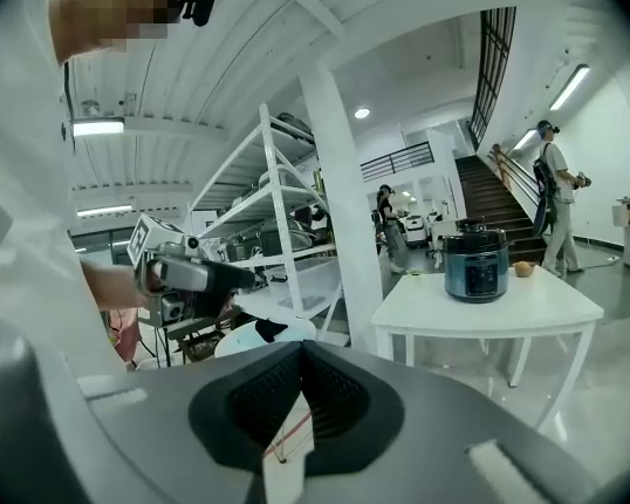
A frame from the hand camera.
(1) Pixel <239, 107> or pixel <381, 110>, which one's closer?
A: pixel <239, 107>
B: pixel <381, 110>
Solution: A
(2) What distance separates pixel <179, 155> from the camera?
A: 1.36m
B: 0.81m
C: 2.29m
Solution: C
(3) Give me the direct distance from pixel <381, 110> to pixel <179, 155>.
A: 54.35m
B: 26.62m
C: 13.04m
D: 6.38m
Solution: D
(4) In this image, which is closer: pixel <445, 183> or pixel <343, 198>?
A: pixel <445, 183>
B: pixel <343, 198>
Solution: B
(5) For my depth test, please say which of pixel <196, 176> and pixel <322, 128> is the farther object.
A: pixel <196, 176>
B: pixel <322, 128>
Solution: A
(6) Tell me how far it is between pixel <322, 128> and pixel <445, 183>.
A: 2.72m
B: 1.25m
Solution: A
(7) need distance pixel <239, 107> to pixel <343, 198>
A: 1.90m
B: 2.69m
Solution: A
